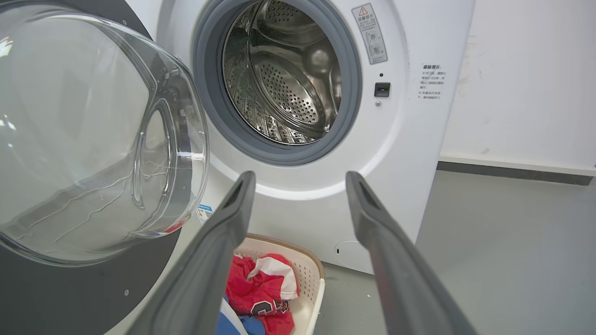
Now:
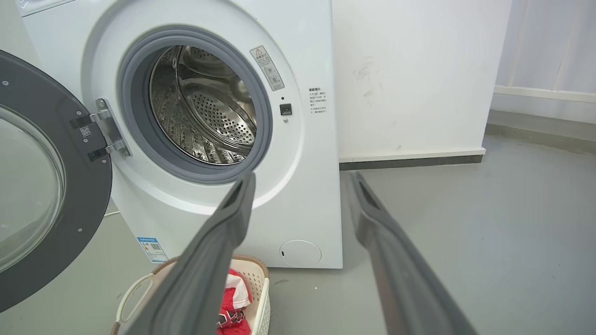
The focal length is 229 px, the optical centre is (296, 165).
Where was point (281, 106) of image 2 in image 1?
[377, 84]
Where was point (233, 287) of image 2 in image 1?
[281, 276]
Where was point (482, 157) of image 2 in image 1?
[591, 179]
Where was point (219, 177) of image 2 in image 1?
[282, 158]
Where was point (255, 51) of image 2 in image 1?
[358, 10]
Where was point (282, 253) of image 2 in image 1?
[337, 250]
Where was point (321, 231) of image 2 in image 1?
hidden
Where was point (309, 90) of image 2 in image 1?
[423, 67]
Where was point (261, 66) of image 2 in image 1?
[363, 30]
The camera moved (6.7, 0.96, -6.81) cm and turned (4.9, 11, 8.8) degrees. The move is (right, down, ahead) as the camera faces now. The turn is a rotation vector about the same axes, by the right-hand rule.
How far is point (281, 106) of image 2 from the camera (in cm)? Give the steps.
Match in image 1: (377, 84)
Lens distortion: small
Corrected for the turn = (377, 84) rotated by (-4.9, -11, -8.8) degrees = (318, 101)
Shift in x = 318 - 281 = 37 px
Pixels from centre = 318 - 296 = 22 px
Depth = (focal length * move right - pixels from centre * move ahead) / shift = (229 * 6.7 - 22 * (-6.81)) / 37 = (1534.3 - (-149.82)) / 37 = 1684.12 / 37 = 45.5 cm
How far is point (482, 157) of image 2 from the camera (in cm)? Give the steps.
Match in image 1: (591, 179)
Lens distortion: too large to triangulate
Depth ~ 110.3 cm
